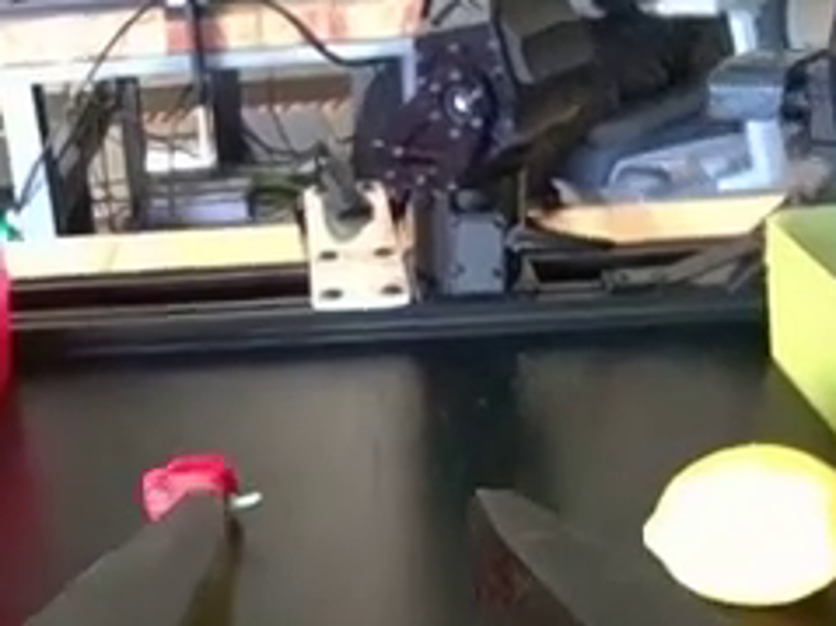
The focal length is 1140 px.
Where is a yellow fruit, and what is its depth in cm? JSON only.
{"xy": [760, 522], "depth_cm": 36.4}
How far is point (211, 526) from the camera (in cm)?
9.5
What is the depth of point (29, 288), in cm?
64.0
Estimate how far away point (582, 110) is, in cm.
54.4
